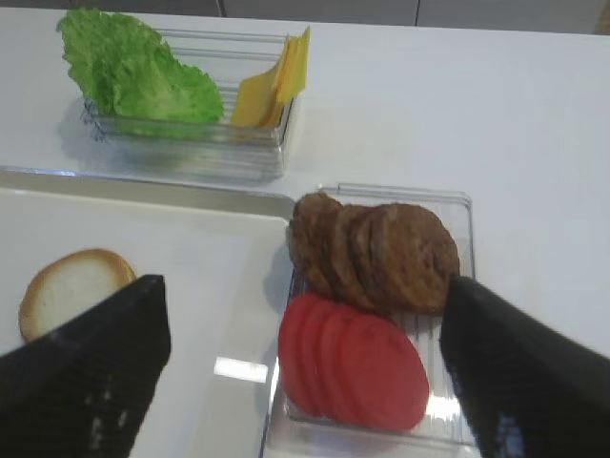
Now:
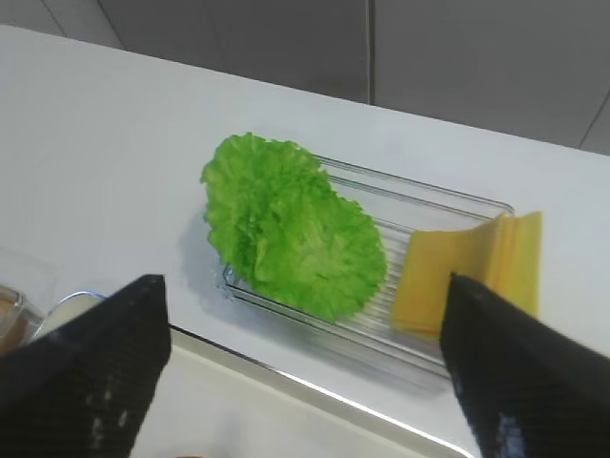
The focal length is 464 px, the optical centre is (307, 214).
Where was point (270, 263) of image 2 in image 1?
[127, 105]
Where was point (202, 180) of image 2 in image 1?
[58, 30]
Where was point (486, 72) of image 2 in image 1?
[316, 17]
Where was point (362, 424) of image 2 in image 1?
[217, 208]
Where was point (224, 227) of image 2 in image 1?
[82, 70]
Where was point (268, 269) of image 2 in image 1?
[126, 109]
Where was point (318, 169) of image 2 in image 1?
[160, 42]
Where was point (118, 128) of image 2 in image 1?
out of view
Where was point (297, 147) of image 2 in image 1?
[139, 22]
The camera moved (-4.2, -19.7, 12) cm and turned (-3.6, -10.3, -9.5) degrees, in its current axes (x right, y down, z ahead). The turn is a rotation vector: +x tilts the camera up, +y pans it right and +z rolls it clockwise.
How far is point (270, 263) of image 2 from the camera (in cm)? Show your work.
In image 1: (127, 105)
Lens distortion: small
Corrected for the turn = (127, 105) rotated by (3.6, 10.3, 9.5) degrees = (237, 59)
Shift in y = 59 − 263 = -204 px
Pixels from centre = 59 − 214 = -155 px
Depth = (focal length × move down − pixels from centre × move ahead) ÷ shift = (464 × (-19.7) − (-155) × 12) ÷ (-204) = (-9140.8 − (-1860)) ÷ (-204) = -7280.8 ÷ (-204) = 35.7 cm
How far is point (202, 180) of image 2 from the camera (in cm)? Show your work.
In image 1: (58, 30)
Lens distortion: small
Corrected for the turn = (58, 30) rotated by (3.6, 10.3, 9.5) degrees = (185, -21)
Shift in y = -21 − 180 = -201 px
Pixels from centre = -21 − 214 = -235 px
Depth = (focal length × move down − pixels from centre × move ahead) ÷ shift = (464 × (-19.7) − (-235) × 12) ÷ (-201) = (-9140.8 − (-2820)) ÷ (-201) = -6320.8 ÷ (-201) = 31.4 cm
